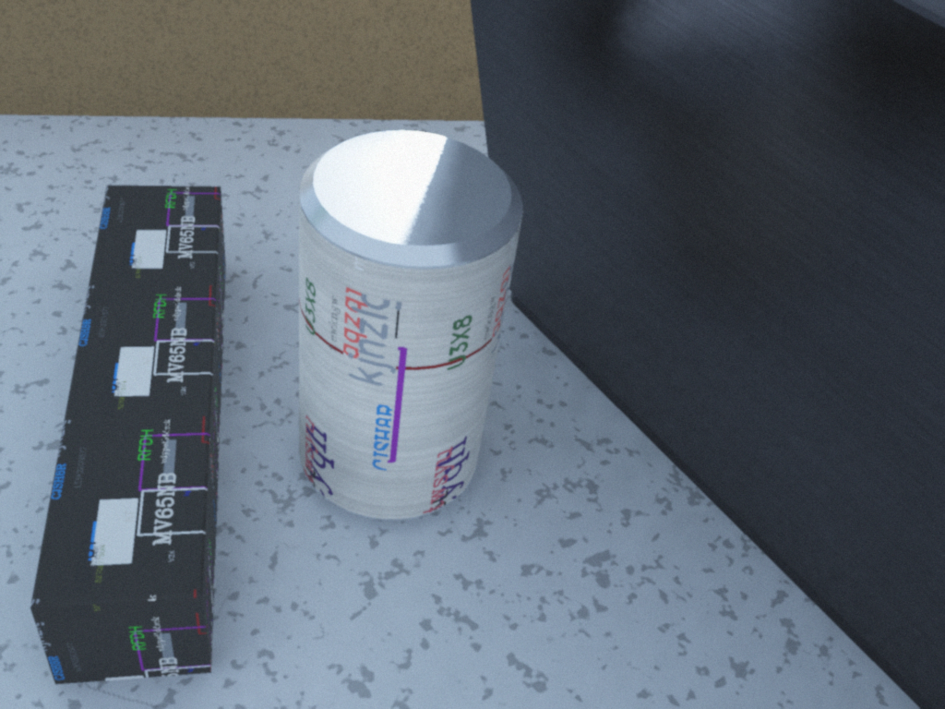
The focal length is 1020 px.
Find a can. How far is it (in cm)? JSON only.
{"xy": [400, 318], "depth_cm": 29.1}
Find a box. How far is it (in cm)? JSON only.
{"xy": [139, 448], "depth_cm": 31.8}
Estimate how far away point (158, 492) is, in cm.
30.6
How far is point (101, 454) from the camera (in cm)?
31.4
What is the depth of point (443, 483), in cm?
35.3
